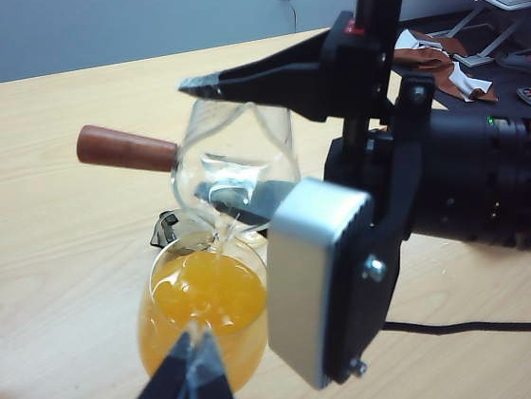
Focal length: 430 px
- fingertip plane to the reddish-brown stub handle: 0.12 meters
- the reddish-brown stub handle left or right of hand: left
